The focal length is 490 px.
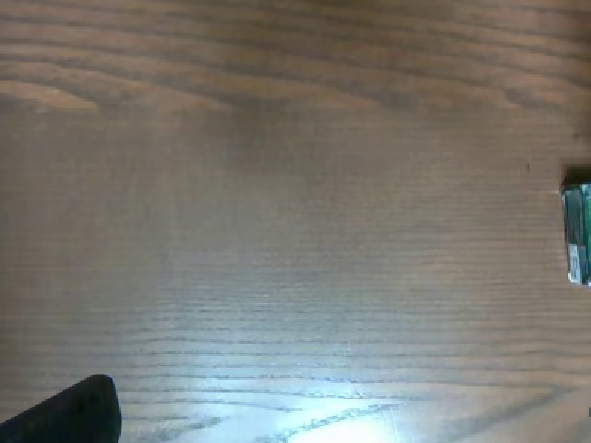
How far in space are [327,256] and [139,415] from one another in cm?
14.4

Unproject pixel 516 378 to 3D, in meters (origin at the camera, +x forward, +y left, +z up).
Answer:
(0.297, -0.142, -0.101)

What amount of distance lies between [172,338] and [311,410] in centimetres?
9.4

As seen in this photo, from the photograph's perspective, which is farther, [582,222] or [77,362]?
[77,362]

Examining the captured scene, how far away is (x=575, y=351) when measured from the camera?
297 mm

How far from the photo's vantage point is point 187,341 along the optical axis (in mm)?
296

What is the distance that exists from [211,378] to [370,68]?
0.684ft

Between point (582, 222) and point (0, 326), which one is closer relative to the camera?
point (582, 222)

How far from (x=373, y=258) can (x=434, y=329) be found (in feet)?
0.195

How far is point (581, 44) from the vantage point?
0.294m

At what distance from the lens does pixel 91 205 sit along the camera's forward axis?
0.294 m

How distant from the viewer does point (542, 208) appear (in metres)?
0.296

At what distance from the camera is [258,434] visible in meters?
0.297

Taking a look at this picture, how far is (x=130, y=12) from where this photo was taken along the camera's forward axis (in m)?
0.293

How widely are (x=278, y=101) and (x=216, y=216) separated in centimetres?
7.7

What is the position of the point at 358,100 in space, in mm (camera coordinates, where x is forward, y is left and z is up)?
(294, -38, 73)

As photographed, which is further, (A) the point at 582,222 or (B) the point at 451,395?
(B) the point at 451,395

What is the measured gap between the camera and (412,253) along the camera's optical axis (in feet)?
0.970

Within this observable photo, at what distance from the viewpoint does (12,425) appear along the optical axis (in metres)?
0.077

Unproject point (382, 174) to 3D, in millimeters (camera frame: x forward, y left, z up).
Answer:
(295, -53, 29)

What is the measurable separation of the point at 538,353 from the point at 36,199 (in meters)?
0.316
